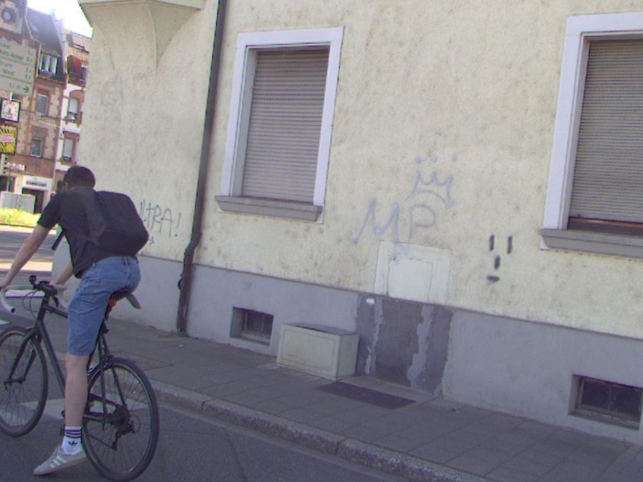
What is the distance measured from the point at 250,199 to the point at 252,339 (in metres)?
1.59

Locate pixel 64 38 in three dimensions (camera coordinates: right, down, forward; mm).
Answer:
(-23366, -17798, 69307)

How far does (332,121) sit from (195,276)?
2.52 meters

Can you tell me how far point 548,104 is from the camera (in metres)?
6.75

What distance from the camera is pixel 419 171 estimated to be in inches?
296

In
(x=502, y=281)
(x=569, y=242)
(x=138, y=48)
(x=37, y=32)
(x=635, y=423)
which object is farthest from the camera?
(x=37, y=32)

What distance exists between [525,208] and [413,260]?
1271mm

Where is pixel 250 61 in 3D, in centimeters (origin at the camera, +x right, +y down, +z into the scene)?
(-84, -207, 893)

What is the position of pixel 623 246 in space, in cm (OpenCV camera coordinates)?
(260, 4, 621)

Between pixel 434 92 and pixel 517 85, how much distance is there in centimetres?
87

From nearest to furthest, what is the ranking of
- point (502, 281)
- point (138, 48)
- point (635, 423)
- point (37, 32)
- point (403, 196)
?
point (502, 281) < point (403, 196) < point (635, 423) < point (138, 48) < point (37, 32)

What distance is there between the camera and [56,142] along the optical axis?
67885 millimetres

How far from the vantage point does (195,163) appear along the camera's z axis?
367 inches

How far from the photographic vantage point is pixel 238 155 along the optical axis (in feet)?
29.4

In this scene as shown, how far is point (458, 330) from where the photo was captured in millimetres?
7087

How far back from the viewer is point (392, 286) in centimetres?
761

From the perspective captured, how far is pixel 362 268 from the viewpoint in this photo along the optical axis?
7843 mm

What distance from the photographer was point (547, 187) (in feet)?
22.2

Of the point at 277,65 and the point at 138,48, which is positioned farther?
the point at 138,48

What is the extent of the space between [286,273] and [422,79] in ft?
8.36

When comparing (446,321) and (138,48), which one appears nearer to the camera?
(446,321)

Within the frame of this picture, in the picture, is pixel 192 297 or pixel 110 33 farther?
pixel 110 33

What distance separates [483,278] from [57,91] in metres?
66.7
